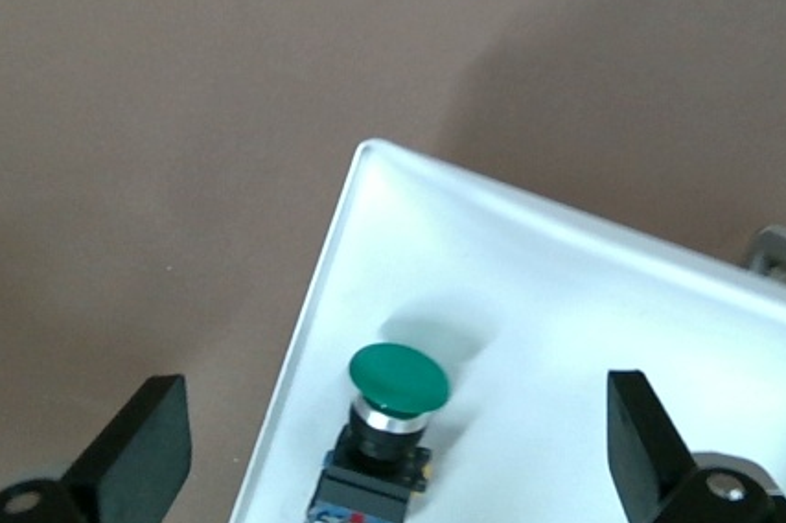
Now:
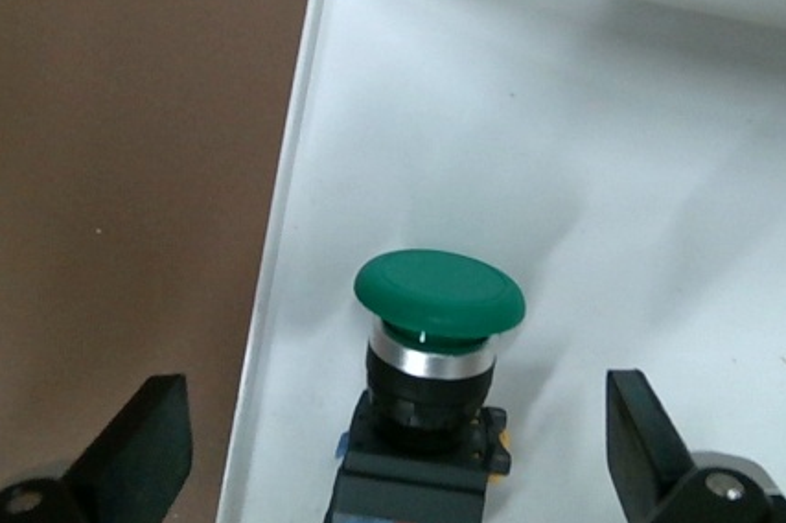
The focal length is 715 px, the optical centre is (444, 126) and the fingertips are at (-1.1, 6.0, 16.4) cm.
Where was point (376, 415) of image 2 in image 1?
[350, 444]
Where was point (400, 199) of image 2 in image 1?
[385, 310]
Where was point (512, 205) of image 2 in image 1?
[455, 324]
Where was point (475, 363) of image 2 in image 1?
[414, 425]
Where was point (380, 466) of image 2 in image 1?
[348, 476]
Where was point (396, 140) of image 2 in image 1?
[389, 273]
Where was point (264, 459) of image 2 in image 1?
[276, 456]
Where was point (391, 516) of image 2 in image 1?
[350, 506]
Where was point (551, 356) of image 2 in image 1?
[465, 421]
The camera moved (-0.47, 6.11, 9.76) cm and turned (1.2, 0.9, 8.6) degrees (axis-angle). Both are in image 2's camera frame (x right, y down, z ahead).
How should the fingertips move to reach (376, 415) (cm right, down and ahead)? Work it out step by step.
In image 1: (350, 444)
Lens distortion: small
With the camera's turn undone = (350, 444) rotated by (-1.2, -0.9, -8.6) degrees = (388, 474)
Parallax in y = 474 - 415 = 59 px
Pixels from centre = 474 - 126 = 348 px
Depth = (focal length * move down - pixels from centre * move ahead) / parallax = (715 * 6.11 - 348 * 9.76) / 59 = (4368.65 - 3396.48) / 59 = 972.17 / 59 = 16.5 cm
Right of the camera = (x - centre x) * depth / focal length = (376 - 444) * 16.5 / 715 = -1.6 cm
Down from the camera = (y - centre y) * depth / focal length = (415 - 126) * 16.5 / 715 = 6.7 cm
From the fingertips = (right, down, depth) - fingertips = (-1.6, 6.7, 16.5) - (-1.1, 6.0, 16.4) = (-0.5, 0.7, 0.1) cm
If I closed now, would that point be between the fingertips? yes
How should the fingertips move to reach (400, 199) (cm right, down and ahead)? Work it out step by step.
In image 1: (385, 310)
Lens distortion: small
With the camera's turn undone = (385, 310) rotated by (-1.2, -0.9, -8.6) degrees = (403, 334)
Parallax in y = 334 - 199 = 135 px
Pixels from centre = 334 - 126 = 208 px
Depth = (focal length * move down - pixels from centre * move ahead) / parallax = (715 * 6.11 - 208 * 9.76) / 135 = (4368.65 - 2030.08) / 135 = 2338.57 / 135 = 17.3 cm
Right of the camera = (x - centre x) * depth / focal length = (400 - 444) * 17.3 / 715 = -1.1 cm
Down from the camera = (y - centre y) * depth / focal length = (199 - 126) * 17.3 / 715 = 1.8 cm
From the fingertips = (right, down, depth) - fingertips = (-1.1, 1.8, 17.3) - (-1.1, 6.0, 16.4) = (0.0, -4.2, 0.9) cm
If I closed now, would that point be between the fingertips? no
